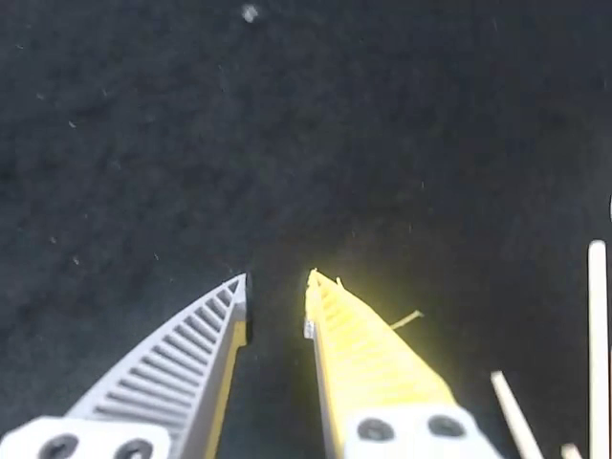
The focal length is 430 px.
Q: At what distance from the camera does the spot at (296, 227) appear?
A: The estimated depth of the spot at (296, 227) from the camera is 18.5 centimeters.
Q: Range to the spot at (529, 107)?
A: Relative to the camera, the spot at (529, 107) sits at a depth of 21.6 centimeters.
Q: Give an estimate of the distance between the spot at (81, 214) and the spot at (479, 310).
A: The spot at (479, 310) lies at a distance from the spot at (81, 214) of about 16.9 centimeters.
Q: For this image, determine the depth of the spot at (81, 214).
A: The distance between the lens and the spot at (81, 214) is 17.6 centimeters.
Q: Is it more than 30 centimeters from the camera to the spot at (412, 220)?
A: Nope.
